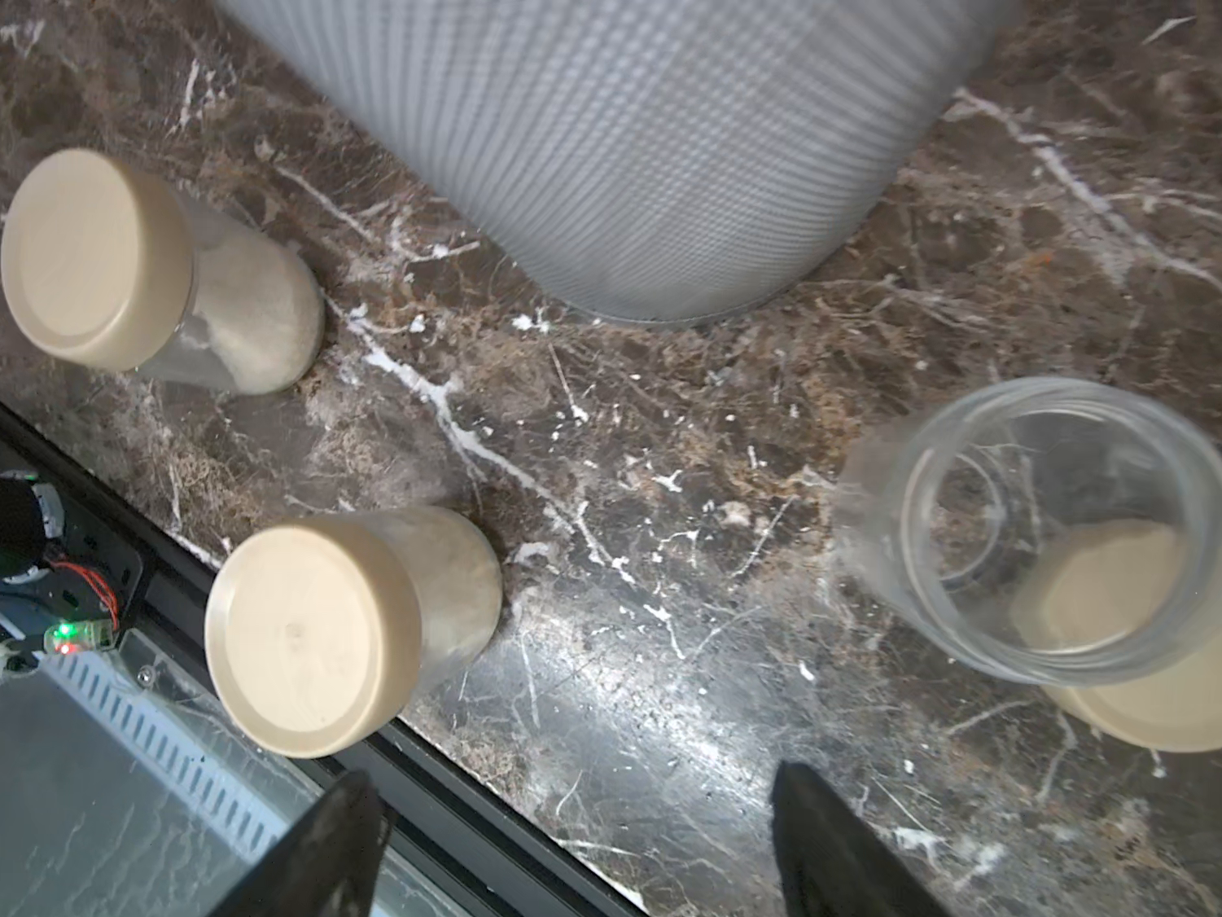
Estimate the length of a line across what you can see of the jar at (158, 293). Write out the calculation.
Real size ≈ 7.5 cm
Endpoints: (133, 369), (190, 198)
Size in pixels = √((190 − 133)² + (369 − 198)²) = 180 px
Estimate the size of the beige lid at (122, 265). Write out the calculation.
Real size ≈ 8.3 cm
Endpoints: (3, 236), (191, 283)
Size in pixels = √((191 − 3)² + (283 − 236)²) = 194 px
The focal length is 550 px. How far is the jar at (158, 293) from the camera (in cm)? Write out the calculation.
Distance from the camera = focal length × real size / size in pixels = 550 × 7.5 / 180 = 22.9 cm
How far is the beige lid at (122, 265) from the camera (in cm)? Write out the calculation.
Distance from the camera = focal length × real size / size in pixels = 550 × 8.3 / 194 = 23.5 cm
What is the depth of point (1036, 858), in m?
0.24
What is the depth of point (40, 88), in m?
0.38
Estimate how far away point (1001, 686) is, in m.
0.24
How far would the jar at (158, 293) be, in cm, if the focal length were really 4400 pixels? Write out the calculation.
Distance from the camera = focal length × real size / size in pixels = 4400 × 7.5 / 180 = 183.3 cm
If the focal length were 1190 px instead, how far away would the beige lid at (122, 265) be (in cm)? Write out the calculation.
Distance from the camera = focal length × real size / size in pixels = 1190 × 8.3 / 194 = 50.9 cm
